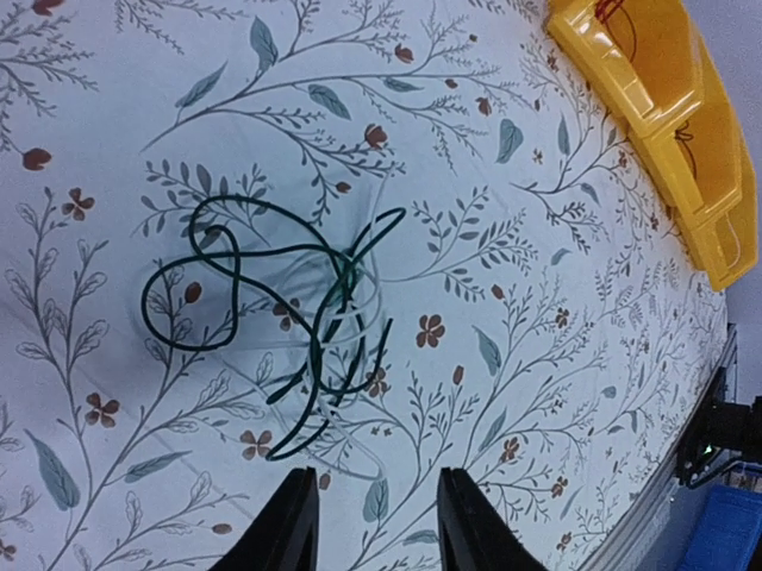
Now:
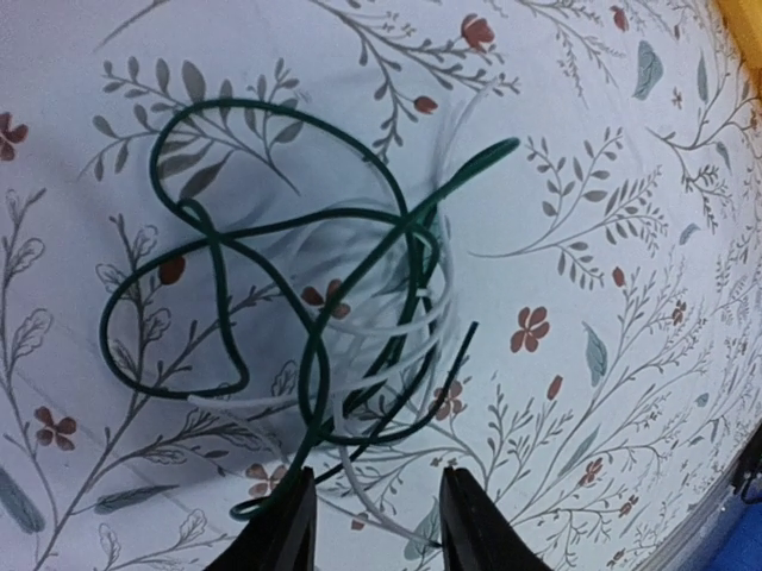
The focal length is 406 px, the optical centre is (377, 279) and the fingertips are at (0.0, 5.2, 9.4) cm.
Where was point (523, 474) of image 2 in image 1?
[447, 446]
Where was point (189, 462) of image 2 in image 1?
[200, 430]
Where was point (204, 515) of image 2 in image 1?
[209, 477]
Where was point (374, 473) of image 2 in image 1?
[330, 439]
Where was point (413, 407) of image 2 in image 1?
[353, 386]
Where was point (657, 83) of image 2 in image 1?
[518, 148]
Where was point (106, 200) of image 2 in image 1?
[151, 249]
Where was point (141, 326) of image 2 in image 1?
[171, 330]
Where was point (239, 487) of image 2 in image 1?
[235, 450]
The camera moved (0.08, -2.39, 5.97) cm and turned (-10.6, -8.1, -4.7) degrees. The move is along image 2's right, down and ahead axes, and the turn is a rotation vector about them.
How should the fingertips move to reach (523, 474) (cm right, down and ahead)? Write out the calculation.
Same point in image 1: (447, 446)
Lens distortion: too large to triangulate
Depth by eye ≈ 14.0 cm
Right of the camera ≈ 5.7 cm
Down from the camera ≈ 7.6 cm
Offset = (right, down, depth) - fingertips = (5.7, 7.6, 14.0) - (0.0, 5.2, 9.4) = (5.7, 2.4, 4.6) cm
If I closed now, would that point be between the fingertips? no
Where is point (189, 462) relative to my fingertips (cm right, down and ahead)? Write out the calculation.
Same point in image 1: (200, 430)
Lens distortion: large, but it mostly cancels out here
With the camera's turn undone = (200, 430) rotated by (10.6, 8.1, 4.7) degrees = (263, 333)
Parallax in y = 333 - 462 = -129 px
Pixels from centre = 333 - 279 = 54 px
Depth = (focal length · move down - pixels from centre · move ahead) / parallax = (406 · (-2.39) - 54 · 5.97) / (-129) = (-970.34 - 322.38) / (-129) = -1292.72 / (-129) = 10.0 cm
Right of the camera ≈ -5.4 cm
Down from the camera ≈ 5.2 cm
Offset = (right, down, depth) - fingertips = (-5.4, 5.2, 10.0) - (0.0, 5.2, 9.4) = (-5.4, 0.0, 0.6) cm
If I closed now, would that point be between the fingertips? no
